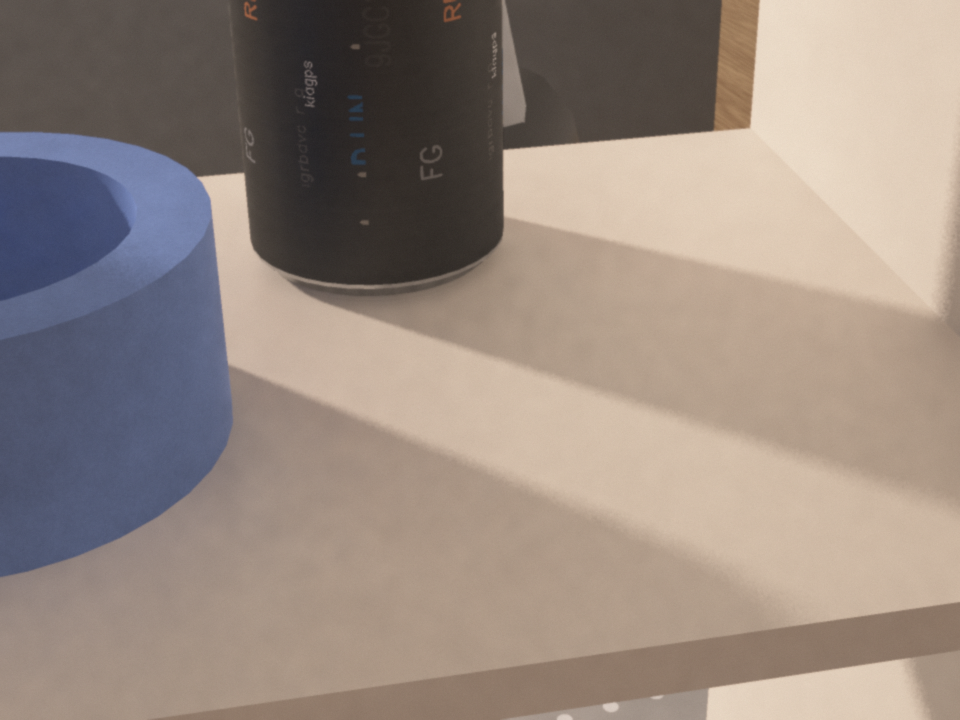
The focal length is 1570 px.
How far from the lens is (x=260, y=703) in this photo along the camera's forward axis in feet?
0.844

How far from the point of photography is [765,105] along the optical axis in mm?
470

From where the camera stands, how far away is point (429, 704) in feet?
0.869

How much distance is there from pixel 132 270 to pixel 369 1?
0.093 m

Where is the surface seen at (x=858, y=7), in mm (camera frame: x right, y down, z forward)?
(96, -90, 398)

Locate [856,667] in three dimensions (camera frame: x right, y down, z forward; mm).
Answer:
(108, 88, 448)

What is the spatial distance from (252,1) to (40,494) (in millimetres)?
132

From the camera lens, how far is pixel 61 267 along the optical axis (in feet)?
1.157

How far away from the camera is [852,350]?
0.359 metres

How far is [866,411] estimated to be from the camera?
0.335 m

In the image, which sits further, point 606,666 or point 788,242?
point 788,242

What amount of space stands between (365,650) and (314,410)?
0.082 m

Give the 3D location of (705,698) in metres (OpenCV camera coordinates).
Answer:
(0.094, 0.142, 0.656)

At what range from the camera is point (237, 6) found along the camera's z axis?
364 mm

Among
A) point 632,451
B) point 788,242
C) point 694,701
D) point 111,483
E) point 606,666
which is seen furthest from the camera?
point 694,701

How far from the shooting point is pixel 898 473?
31.4cm

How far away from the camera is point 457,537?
0.297 m

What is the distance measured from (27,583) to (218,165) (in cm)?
73.2

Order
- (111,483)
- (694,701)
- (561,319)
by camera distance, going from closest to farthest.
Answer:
(111,483), (561,319), (694,701)

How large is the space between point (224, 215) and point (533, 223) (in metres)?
0.085

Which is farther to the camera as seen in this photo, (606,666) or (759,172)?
(759,172)

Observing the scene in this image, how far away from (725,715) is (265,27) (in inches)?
13.07

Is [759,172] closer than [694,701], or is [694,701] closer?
[759,172]
